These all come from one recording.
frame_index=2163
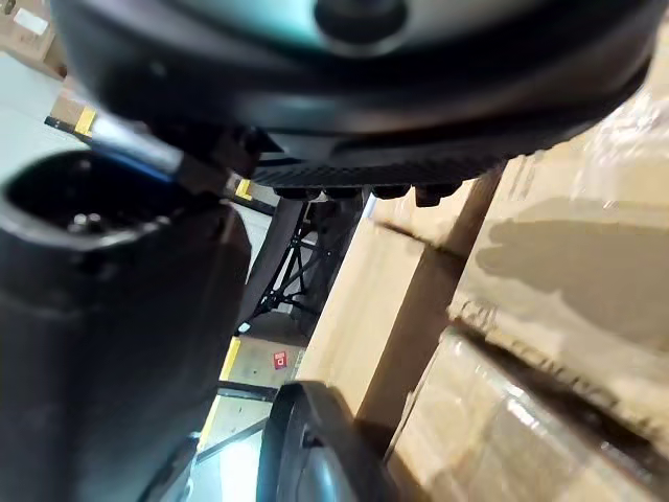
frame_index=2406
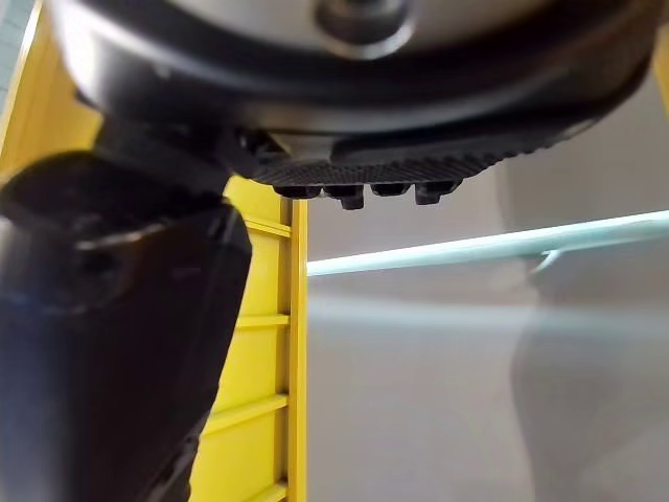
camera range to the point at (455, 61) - 5.1 centimeters
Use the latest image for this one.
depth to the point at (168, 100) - 5.0 centimeters
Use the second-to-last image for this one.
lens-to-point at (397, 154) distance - 6.4 centimeters
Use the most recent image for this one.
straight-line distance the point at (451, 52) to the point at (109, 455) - 8.6 centimeters
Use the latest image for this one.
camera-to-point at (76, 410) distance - 5.0 centimeters
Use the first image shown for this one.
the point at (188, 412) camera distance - 7.2 centimeters
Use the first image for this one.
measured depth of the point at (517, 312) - 15.2 centimeters
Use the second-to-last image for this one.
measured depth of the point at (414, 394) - 19.4 centimeters
